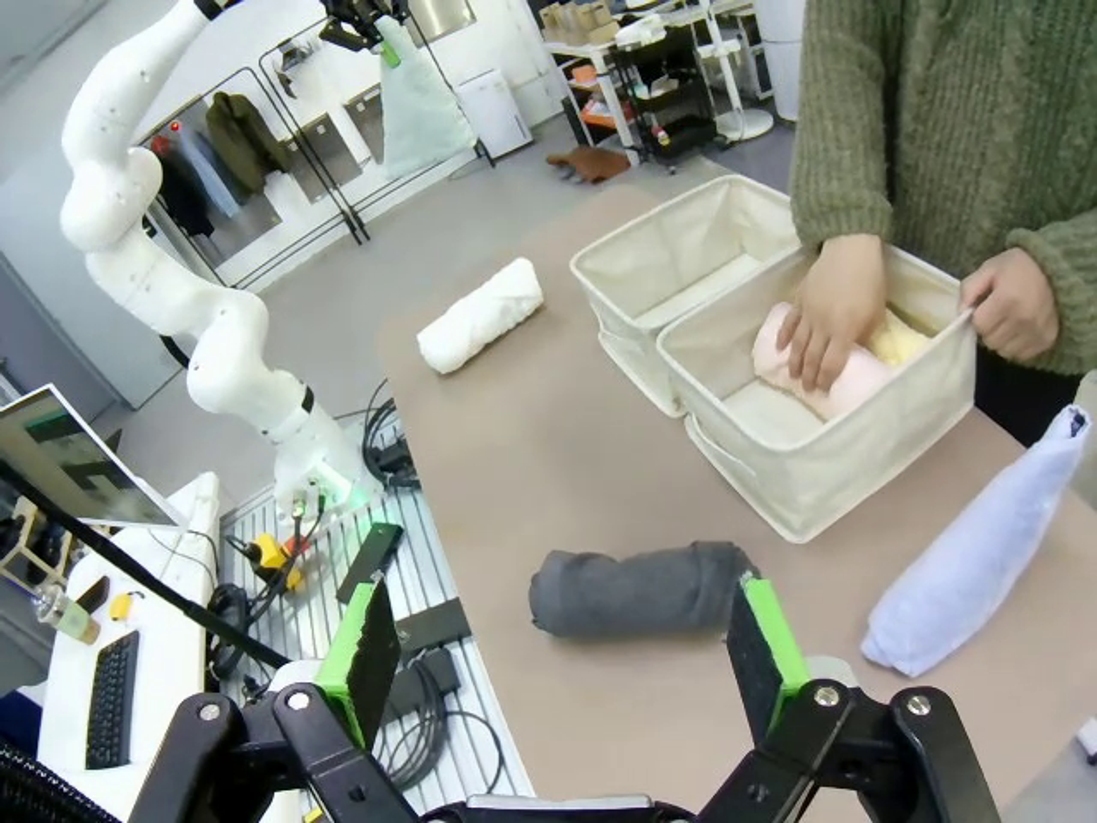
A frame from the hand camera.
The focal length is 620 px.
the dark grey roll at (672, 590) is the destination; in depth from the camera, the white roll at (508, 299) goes closer
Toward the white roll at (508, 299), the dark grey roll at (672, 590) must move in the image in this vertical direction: up.
